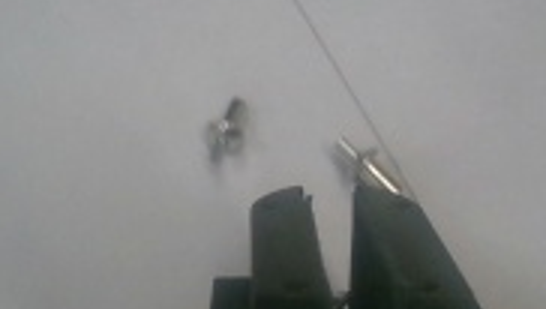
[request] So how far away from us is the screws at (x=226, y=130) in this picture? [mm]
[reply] Roughly 149 mm
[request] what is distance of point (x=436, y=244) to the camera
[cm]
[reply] Roughly 8.7 cm
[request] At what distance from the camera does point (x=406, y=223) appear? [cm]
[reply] Roughly 9.2 cm
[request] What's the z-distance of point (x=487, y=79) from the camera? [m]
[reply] Roughly 0.151 m
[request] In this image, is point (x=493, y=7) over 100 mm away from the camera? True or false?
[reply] True
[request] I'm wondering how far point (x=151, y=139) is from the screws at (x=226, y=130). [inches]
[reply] Roughly 0.7 in
